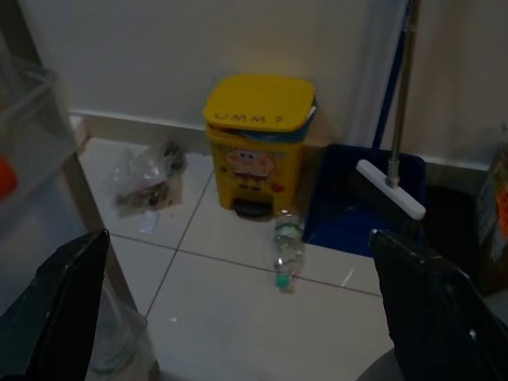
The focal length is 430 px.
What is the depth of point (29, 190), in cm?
27.2
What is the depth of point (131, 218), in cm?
111.4
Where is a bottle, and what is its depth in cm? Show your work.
Pixel: (289, 246)
Endpoints: (275, 250), (303, 250)
Size in the image = 303 - 275 = 28 px
True size ≈ 6.6 cm
Depth = focal length * true size / size in the image = 430 * 6.6 / 28 = 101.4 cm
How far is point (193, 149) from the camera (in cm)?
125.6
